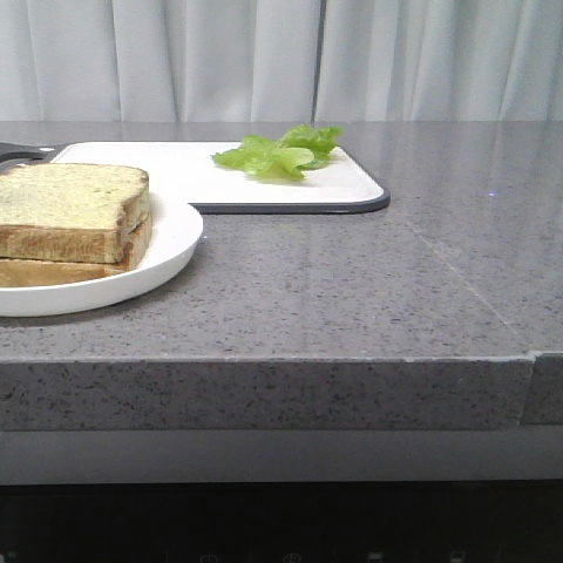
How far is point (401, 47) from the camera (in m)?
0.836
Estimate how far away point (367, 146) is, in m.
0.869
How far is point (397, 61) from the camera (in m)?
0.839
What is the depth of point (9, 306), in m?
0.278
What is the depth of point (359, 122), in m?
0.852
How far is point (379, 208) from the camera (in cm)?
45.1
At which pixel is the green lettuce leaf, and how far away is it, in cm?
(304, 144), 55.3 cm
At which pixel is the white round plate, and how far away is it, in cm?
(176, 230), 39.8 cm
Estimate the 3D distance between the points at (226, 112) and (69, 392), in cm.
66.6
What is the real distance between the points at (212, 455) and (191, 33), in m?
0.658
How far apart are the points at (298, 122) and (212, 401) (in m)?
0.656
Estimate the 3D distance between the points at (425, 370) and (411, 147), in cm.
68.2
